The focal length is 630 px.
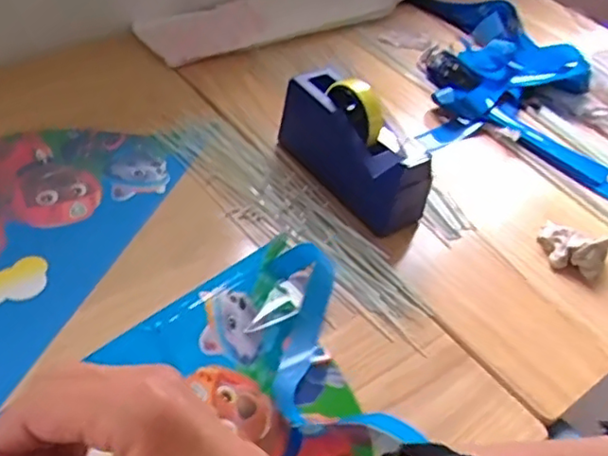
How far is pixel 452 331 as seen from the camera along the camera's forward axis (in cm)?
63.0

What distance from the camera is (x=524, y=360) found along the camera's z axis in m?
0.617

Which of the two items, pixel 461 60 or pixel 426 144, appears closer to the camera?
pixel 426 144

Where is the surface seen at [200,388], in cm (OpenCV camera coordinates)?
(-8.6, 13.3, 51.9)

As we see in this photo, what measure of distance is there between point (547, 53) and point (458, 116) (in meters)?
0.181

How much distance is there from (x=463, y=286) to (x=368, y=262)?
0.341ft

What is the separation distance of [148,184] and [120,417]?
20.28 inches

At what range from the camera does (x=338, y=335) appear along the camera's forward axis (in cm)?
61.2

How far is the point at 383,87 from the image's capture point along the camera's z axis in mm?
956

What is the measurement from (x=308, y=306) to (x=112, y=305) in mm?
193

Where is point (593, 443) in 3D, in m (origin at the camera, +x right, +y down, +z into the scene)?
(0.139, 0.103, 0.306)

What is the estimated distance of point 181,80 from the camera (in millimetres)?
879

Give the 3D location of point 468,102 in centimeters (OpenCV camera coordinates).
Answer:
(23.1, -17.6, 89.2)

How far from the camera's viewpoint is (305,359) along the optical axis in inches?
22.94

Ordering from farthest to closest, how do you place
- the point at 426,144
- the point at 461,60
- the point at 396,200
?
the point at 461,60
the point at 426,144
the point at 396,200

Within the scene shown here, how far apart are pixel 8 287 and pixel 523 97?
2.398 feet

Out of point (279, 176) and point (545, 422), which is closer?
point (545, 422)

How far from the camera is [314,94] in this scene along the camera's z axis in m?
0.721

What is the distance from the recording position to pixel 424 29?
1059 millimetres

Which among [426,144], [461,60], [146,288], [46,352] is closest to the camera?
[46,352]

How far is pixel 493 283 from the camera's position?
2.222 feet

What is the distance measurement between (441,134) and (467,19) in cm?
30.1
